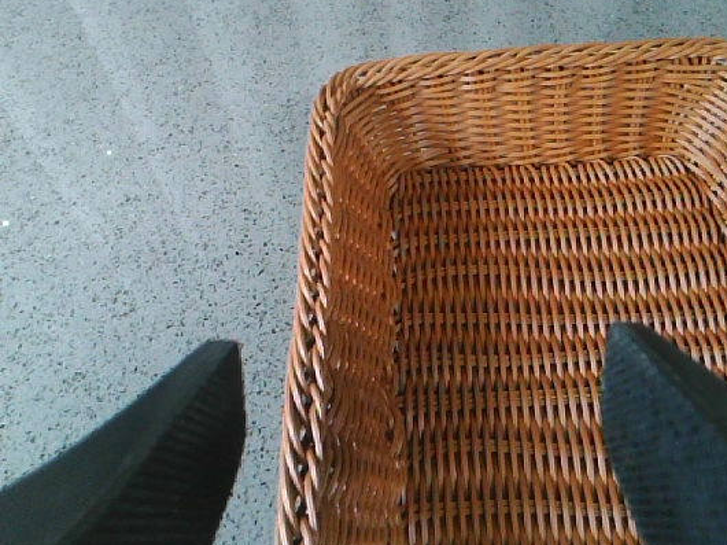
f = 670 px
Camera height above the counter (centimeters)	31
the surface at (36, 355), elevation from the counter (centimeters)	0
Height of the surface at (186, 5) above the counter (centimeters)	0
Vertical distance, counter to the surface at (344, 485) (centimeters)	4
